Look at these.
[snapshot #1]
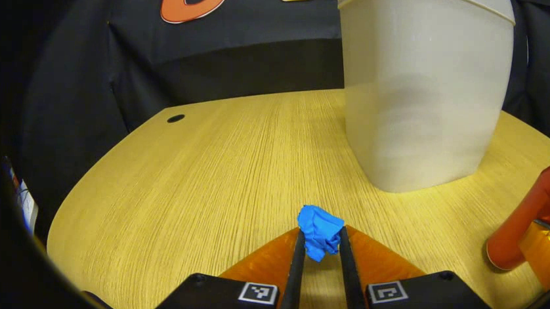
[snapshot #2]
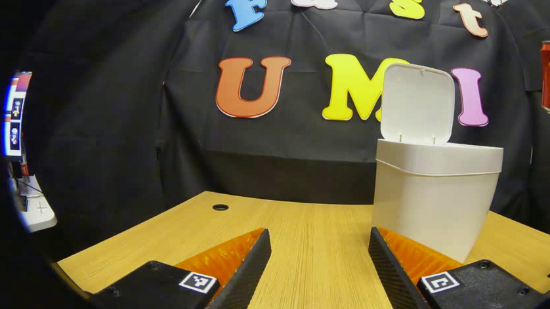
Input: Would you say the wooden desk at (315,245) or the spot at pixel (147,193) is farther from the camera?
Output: the spot at pixel (147,193)
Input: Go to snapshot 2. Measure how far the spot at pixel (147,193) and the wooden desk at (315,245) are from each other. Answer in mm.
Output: 704 mm
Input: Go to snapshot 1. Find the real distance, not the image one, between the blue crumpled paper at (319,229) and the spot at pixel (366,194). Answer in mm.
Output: 100 mm
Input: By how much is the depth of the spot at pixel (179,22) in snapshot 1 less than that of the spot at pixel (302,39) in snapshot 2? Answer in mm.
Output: 229 mm
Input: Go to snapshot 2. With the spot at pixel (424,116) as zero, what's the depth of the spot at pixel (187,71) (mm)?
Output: 423 mm
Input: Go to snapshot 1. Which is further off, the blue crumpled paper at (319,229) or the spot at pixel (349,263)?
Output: the blue crumpled paper at (319,229)
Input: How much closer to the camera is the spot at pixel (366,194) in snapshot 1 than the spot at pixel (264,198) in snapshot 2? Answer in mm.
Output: 536 mm
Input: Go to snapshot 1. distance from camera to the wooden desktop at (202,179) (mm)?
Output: 274 mm
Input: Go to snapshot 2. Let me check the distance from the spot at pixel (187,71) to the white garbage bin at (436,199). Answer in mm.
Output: 931 mm
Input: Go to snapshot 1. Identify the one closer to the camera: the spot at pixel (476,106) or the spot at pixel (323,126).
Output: the spot at pixel (476,106)
